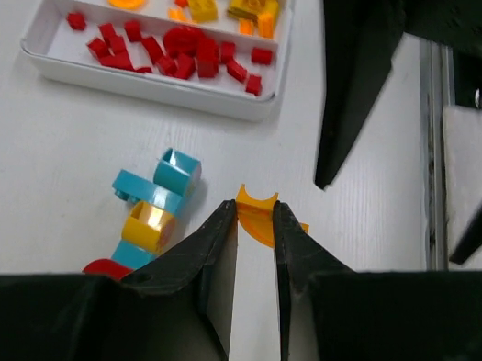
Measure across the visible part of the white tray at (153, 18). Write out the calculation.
Physical span ≈ 27.3 cm
Opposite edges: (39, 4), (288, 35)
Apparent span = √((288 - 39)² + (35 - 4)²) = 251 px
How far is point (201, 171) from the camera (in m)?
0.371
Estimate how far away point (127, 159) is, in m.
0.387
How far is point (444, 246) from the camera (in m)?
0.413
